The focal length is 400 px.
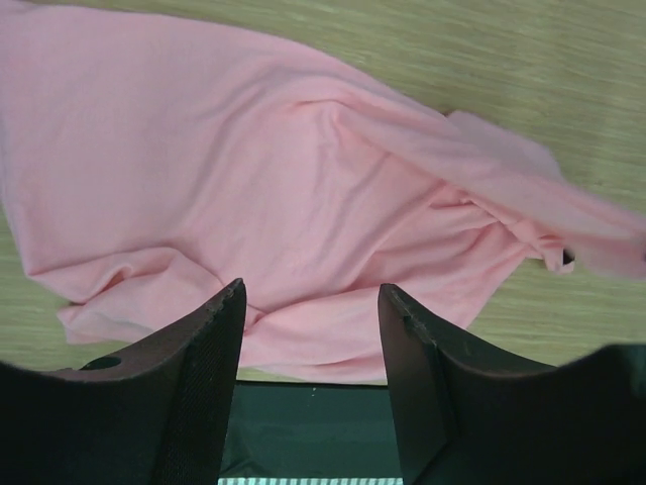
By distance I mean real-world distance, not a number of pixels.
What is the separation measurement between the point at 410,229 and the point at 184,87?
0.24 metres

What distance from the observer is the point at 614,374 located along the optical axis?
1.51 inches

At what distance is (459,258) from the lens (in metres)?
0.41

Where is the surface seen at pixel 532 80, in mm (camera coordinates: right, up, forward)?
(209, 165, 393)

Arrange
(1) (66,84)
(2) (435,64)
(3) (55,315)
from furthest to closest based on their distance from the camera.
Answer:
(2) (435,64)
(3) (55,315)
(1) (66,84)

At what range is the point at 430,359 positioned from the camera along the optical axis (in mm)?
86

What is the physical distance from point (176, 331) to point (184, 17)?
318 mm

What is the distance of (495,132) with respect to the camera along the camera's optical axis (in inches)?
15.49

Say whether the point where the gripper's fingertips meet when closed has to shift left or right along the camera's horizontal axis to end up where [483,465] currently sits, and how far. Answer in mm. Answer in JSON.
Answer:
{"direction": "right", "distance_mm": 30}

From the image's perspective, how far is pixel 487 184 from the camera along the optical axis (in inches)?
14.07

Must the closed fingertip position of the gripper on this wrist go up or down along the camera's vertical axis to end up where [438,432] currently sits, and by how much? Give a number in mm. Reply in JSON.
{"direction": "down", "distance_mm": 21}

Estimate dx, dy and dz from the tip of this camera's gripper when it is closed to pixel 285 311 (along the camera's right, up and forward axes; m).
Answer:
(-0.034, -0.046, 0.233)

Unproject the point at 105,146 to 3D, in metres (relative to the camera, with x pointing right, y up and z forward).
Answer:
(-0.183, 0.083, 0.329)

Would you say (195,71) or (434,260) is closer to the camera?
(195,71)

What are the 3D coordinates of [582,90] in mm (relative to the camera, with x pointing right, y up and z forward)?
(268, 160, 406)

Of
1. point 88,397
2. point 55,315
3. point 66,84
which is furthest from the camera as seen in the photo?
point 55,315

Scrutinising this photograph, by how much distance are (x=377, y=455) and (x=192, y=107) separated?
0.40m

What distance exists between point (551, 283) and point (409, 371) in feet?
1.33

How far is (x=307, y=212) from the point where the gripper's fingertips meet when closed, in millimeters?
228

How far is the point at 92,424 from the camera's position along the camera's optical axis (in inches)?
2.03

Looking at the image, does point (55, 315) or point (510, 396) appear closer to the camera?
point (510, 396)

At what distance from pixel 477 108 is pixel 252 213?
0.793 ft

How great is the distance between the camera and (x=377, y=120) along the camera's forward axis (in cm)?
36.7

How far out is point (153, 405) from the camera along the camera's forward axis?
67 millimetres

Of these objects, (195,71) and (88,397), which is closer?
(88,397)

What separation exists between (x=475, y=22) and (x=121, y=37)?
317mm

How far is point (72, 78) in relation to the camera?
1.038 feet
